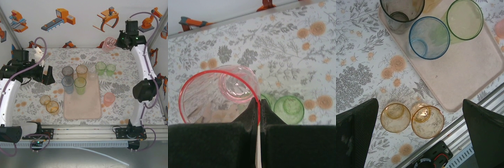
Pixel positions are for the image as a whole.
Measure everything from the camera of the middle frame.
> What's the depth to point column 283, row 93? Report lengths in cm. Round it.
Approximately 41 centimetres.
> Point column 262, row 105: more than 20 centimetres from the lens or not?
No.
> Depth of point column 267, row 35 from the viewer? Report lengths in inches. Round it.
Roughly 17 inches from the viewpoint.
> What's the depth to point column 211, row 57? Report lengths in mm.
The camera is 507 millimetres from point column 211, row 57.
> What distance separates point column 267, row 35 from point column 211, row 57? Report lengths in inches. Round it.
Somewhere around 9 inches.
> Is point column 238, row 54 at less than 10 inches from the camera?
No.
